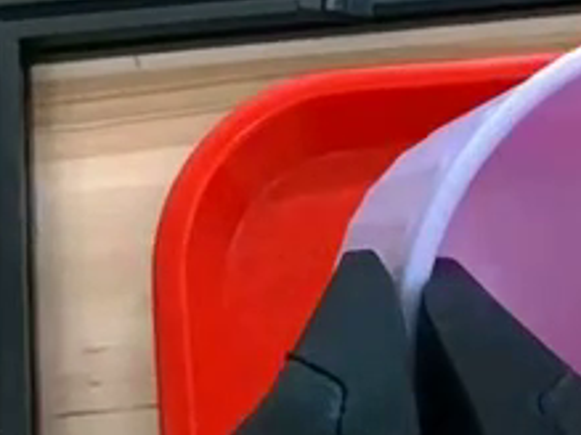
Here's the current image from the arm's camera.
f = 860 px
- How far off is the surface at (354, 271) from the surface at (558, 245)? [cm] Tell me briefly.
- Estimated: 7.3 cm.
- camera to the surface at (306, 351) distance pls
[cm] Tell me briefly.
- Depth: 8.0 cm.
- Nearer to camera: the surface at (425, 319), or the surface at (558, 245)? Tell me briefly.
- The surface at (425, 319) sits closer.
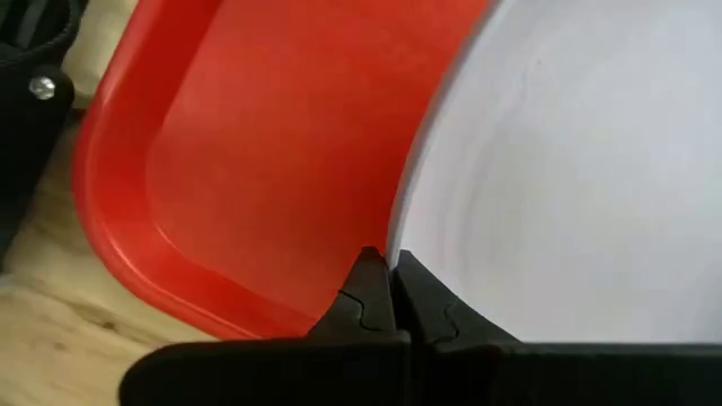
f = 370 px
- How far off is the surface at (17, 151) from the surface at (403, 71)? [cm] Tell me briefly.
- Estimated: 17.7 cm.
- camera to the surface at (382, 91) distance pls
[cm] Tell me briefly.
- Depth: 18.2 cm.
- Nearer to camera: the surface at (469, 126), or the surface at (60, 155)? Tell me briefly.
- The surface at (469, 126) sits closer.
